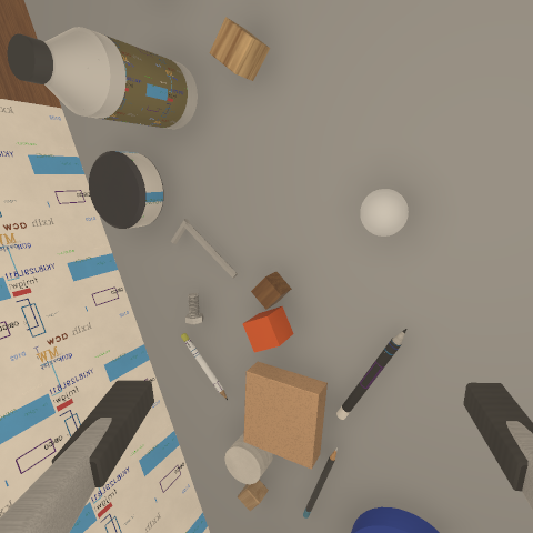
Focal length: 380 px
Could you work out how far sideways the hand has to go to line up with the ball? [m]
=> right by 0.059
In which lateral direction, left or right, does the bottle sit relative to the gripper?
=> left
Along the approach axis only, how far from the fingertips to the cube at x=239, y=50? [m] Just the number.
=> 0.280
How far sideways must you move the gripper to be aligned with the pen at x=371, y=375? [m]
=> right by 0.060
